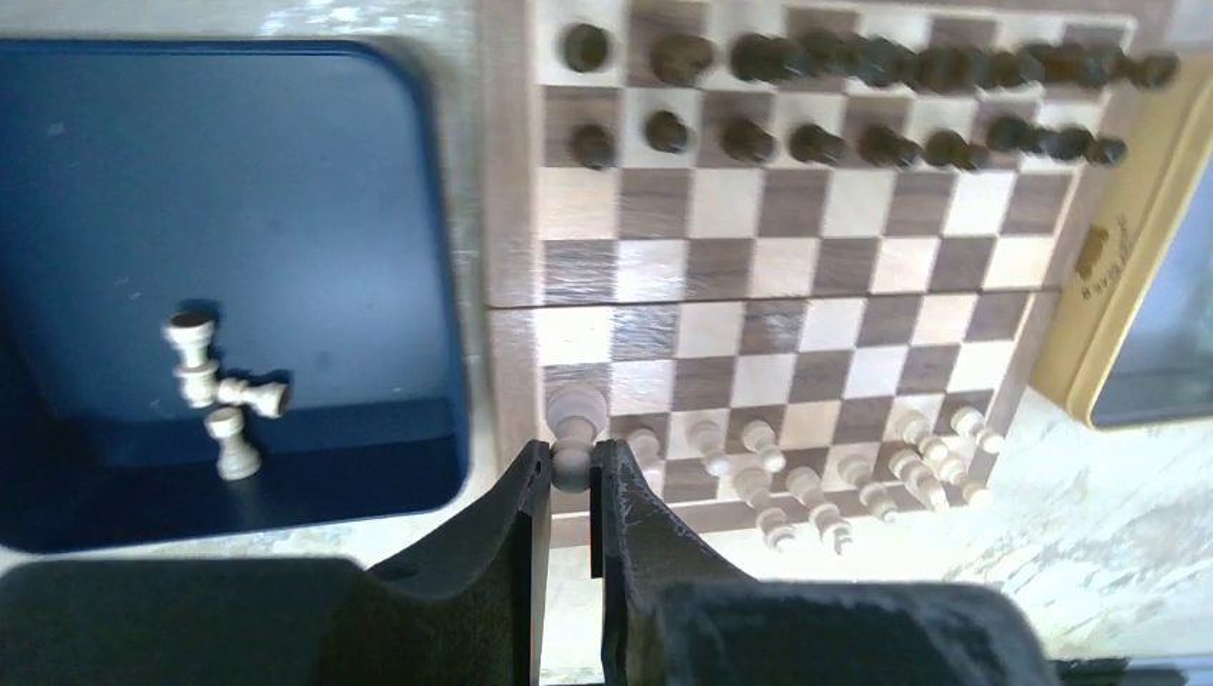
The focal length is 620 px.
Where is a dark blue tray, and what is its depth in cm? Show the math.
Position in the image: (221, 185)
Opposite edges: (233, 42), (233, 532)
Apparent span = 532 - 42 = 490 px
Physical span: about 19.1 cm
Distance = focal length * physical span / apparent span = 620 * 19.1 / 490 = 24.2 cm
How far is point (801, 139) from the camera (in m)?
0.248
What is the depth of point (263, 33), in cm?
22.2
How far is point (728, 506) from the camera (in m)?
0.340
